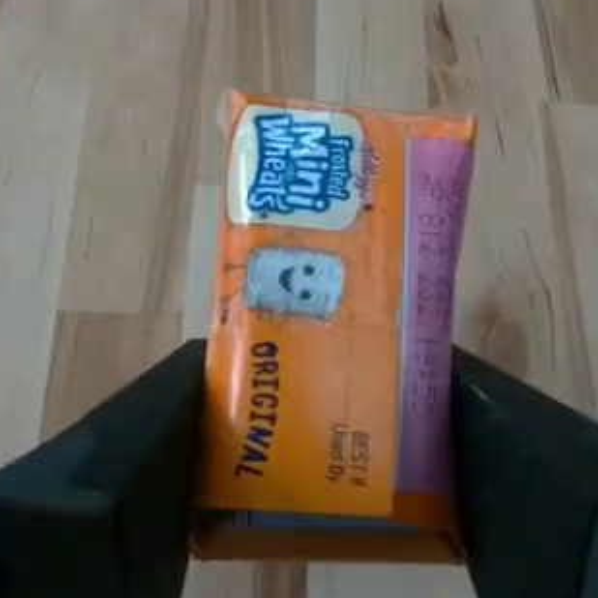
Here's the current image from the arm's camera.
The real-world width of the upright orange cereal box at (333, 326) is close to 0.034 metres.
At its longest, the upright orange cereal box at (333, 326) measures roughly 0.066 metres.
